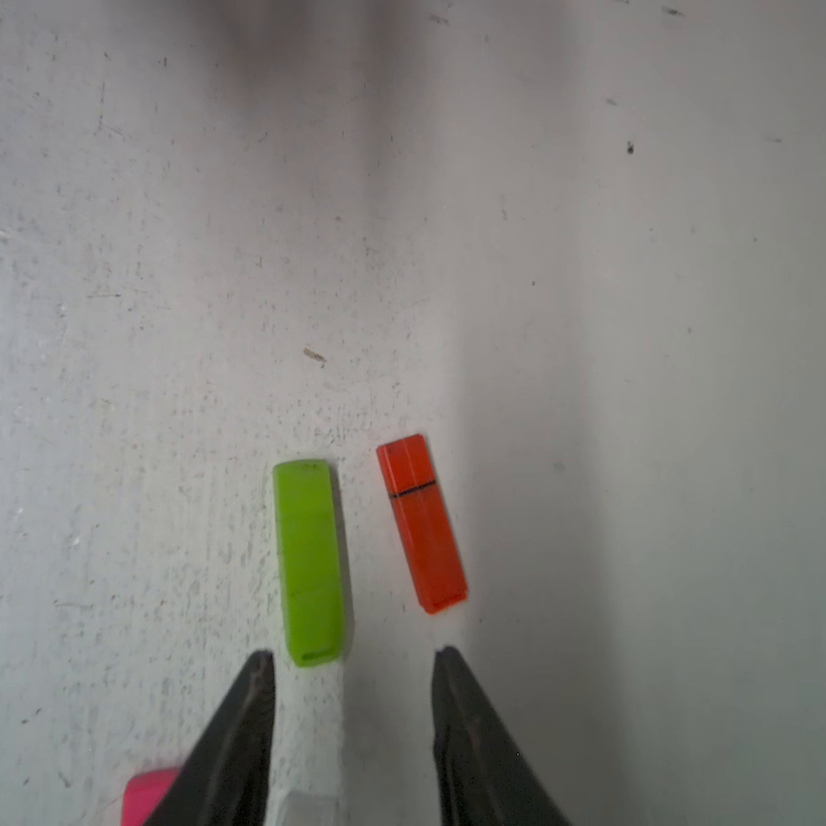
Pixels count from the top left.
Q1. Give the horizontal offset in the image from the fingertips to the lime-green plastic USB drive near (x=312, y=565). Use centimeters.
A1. I need to move sideways to line up with the lime-green plastic USB drive near (x=312, y=565), and the move is 1.4 centimetres to the left.

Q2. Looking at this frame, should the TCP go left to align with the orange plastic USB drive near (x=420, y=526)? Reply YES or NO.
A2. NO

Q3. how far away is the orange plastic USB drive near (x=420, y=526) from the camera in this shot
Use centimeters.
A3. The depth at the orange plastic USB drive near (x=420, y=526) is 15.8 centimetres.

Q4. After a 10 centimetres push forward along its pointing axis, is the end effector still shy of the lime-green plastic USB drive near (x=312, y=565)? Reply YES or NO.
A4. NO

